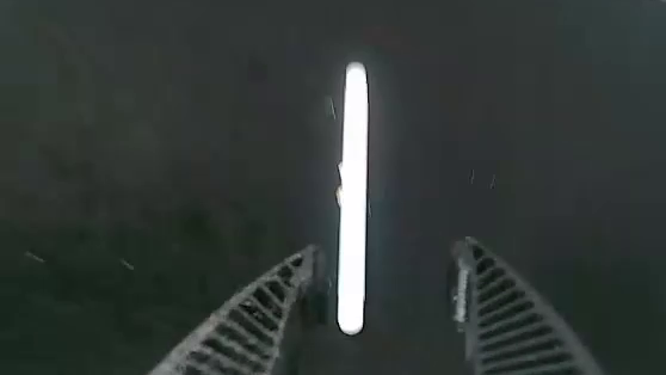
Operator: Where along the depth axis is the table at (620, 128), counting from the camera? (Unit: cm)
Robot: about 33.1 centimetres
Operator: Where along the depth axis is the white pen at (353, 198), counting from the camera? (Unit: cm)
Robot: about 28.3 centimetres
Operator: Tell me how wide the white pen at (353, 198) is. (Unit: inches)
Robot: about 0.6 inches
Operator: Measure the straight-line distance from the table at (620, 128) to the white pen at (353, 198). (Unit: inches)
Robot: about 6.8 inches
